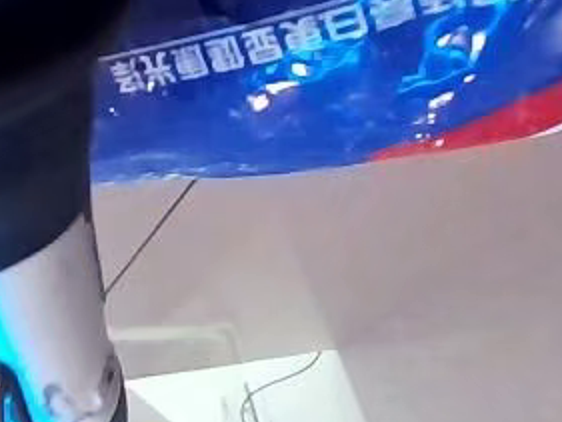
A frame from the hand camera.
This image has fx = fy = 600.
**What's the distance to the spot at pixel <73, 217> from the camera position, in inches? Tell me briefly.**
Looking through the camera, the spot at pixel <73, 217> is about 2.5 in away.

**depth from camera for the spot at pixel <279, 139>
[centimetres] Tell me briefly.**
From the viewpoint of this photo, the spot at pixel <279, 139> is 10.4 cm away.

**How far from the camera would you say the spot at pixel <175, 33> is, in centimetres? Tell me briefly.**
Measured from the camera, the spot at pixel <175, 33> is 8.5 cm away.

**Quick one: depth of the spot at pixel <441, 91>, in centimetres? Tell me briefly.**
The camera sees the spot at pixel <441, 91> at a depth of 9.6 cm.

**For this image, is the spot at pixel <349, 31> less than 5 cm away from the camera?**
No

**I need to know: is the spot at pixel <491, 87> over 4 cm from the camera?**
Yes

